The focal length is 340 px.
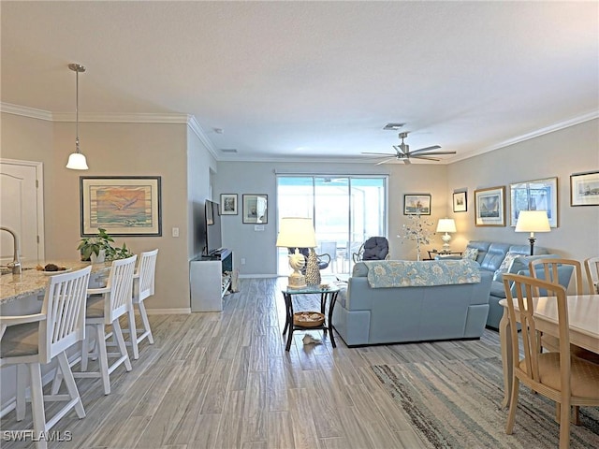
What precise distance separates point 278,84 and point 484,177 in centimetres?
490

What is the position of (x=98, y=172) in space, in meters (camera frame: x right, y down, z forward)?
(-2.62, -0.68, 4.48)

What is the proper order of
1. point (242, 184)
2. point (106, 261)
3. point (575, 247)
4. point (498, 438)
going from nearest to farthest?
point (498, 438) < point (106, 261) < point (575, 247) < point (242, 184)

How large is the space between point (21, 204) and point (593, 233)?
7.08 m

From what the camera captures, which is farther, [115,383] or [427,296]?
[427,296]

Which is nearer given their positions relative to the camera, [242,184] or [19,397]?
[19,397]

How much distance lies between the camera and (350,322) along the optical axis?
330 centimetres

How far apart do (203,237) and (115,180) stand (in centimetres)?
161

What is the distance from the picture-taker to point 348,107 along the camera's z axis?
13.5 ft

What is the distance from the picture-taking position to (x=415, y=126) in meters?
5.04

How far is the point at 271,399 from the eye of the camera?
244 centimetres

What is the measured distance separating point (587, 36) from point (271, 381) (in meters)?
3.52

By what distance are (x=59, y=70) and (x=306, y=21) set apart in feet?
7.78

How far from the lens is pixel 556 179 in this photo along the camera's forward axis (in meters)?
4.85

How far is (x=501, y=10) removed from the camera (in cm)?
219

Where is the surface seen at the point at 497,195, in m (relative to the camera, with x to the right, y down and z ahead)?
(3.53, -0.53, 6.12)

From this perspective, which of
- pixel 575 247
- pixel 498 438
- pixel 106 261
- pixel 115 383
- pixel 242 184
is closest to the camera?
pixel 498 438

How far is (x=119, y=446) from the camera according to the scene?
194 centimetres

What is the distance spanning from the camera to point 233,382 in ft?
8.91

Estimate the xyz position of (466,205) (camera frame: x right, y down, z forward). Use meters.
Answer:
(3.48, -0.40, 7.15)

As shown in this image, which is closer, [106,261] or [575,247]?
[106,261]

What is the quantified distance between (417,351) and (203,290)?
2.83 metres

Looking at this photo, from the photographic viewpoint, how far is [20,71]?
124 inches
